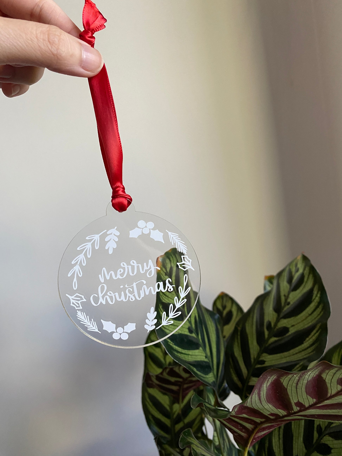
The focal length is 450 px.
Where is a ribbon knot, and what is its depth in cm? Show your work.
Pixel: (120, 198)
Edges: (118, 184), (122, 211)
Size in the image = √((122 − 118)² + (211 − 184)²) = 27 px
Real size ≈ 1.5 cm
Distance from the camera = focal length × real size ÷ size in the image = 450 × 1.5 ÷ 27 = 25.0 cm
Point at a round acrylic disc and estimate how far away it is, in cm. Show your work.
Pixel: (128, 277)
Edges: (61, 299), (196, 257)
Size in the image = √((196 − 61)² + (299 − 257)²) = 141 px
Real size ≈ 7.6 cm
Distance from the camera = focal length × real size ÷ size in the image = 450 × 7.6 ÷ 141 = 24.3 cm
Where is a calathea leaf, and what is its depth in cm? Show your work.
Pixel: (195, 329)
Edges: (161, 256), (221, 397)
Size in the image = √((221 − 161)² + (397 − 256)²) = 153 px
Real size ≈ 10.1 cm
Distance from the camera = focal length × real size ÷ size in the image = 450 × 10.1 ÷ 153 = 29.7 cm
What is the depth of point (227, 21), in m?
0.388
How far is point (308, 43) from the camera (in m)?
0.375
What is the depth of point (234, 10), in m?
0.389
